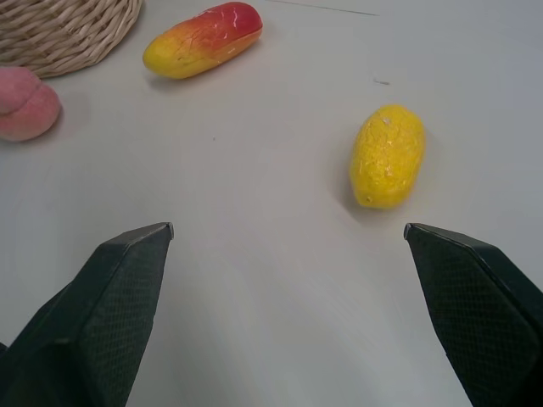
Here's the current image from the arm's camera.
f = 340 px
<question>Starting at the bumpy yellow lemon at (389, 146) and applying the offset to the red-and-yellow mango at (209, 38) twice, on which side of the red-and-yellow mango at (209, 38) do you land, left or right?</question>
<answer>left</answer>
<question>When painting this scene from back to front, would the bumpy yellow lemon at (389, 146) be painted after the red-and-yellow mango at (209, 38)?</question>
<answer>yes</answer>
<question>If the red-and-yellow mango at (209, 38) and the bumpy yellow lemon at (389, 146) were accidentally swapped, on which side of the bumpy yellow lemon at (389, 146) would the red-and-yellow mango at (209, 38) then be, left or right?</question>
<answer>right</answer>
